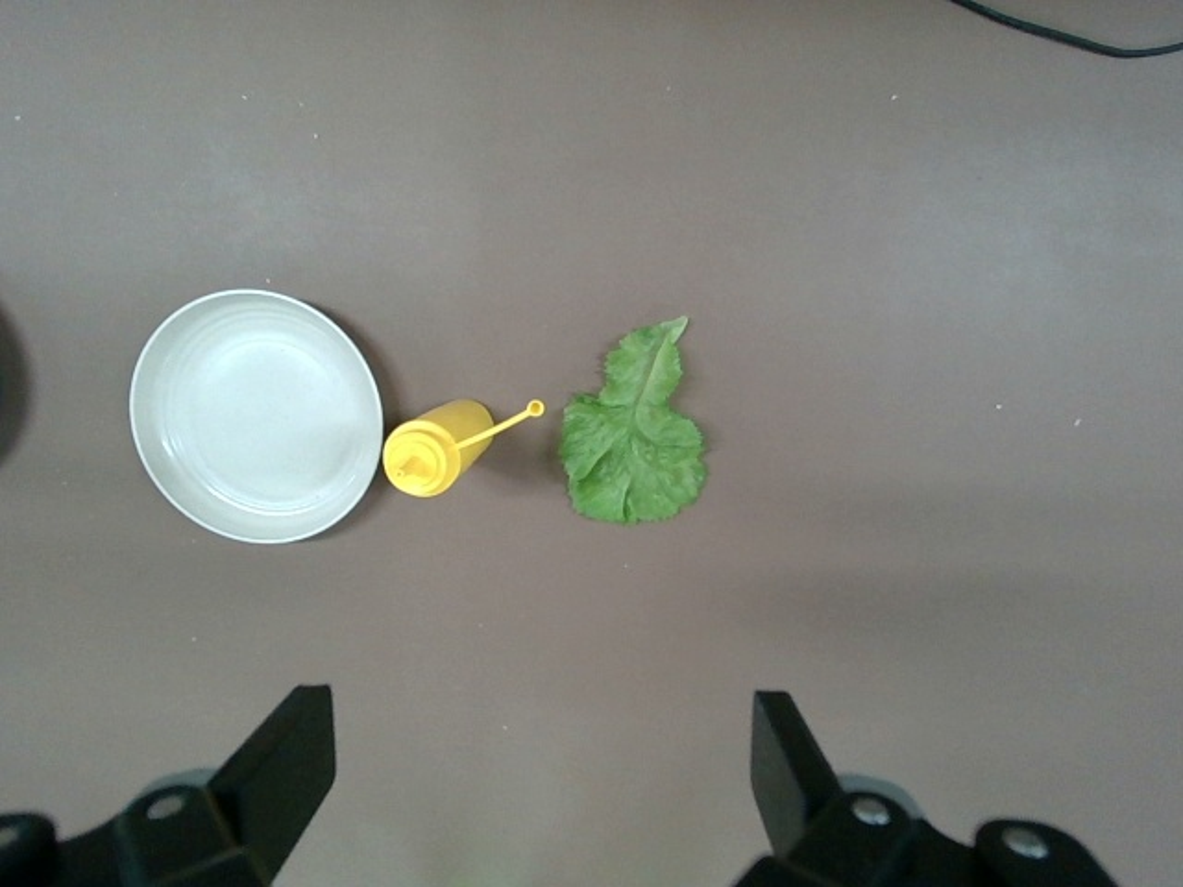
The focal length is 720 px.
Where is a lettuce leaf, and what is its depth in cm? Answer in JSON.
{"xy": [634, 429], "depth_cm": 55.3}
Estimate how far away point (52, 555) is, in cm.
60.2
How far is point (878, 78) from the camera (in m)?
0.521
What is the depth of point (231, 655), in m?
0.613
